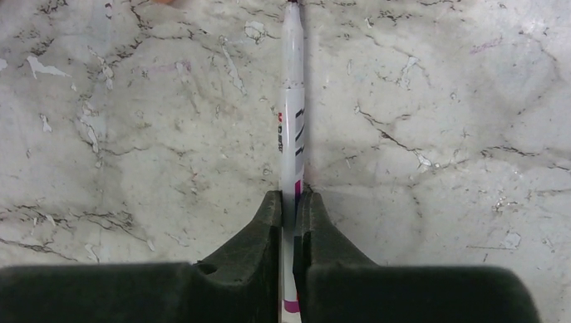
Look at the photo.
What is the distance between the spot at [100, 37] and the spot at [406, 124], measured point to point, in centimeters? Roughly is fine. 13
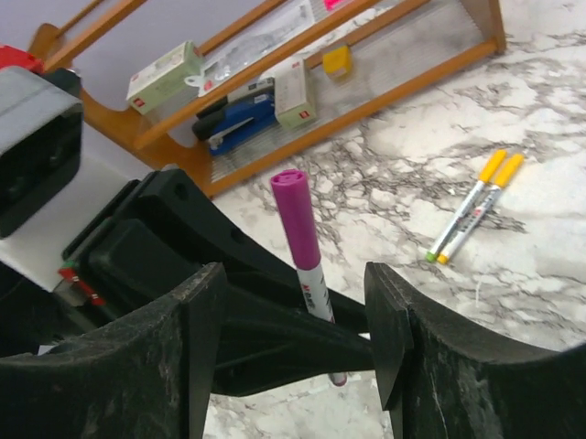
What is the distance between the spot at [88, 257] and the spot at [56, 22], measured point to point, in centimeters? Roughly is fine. 58
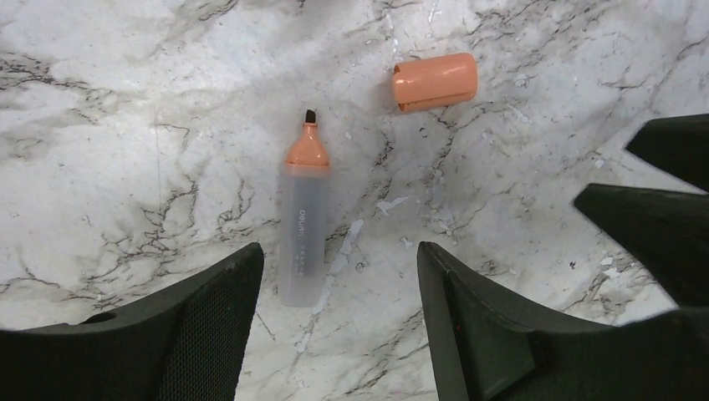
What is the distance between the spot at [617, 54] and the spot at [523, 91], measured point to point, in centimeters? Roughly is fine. 6
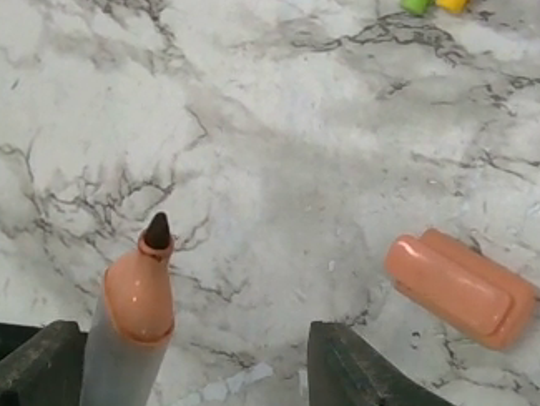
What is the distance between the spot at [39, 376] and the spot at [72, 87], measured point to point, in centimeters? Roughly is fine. 26
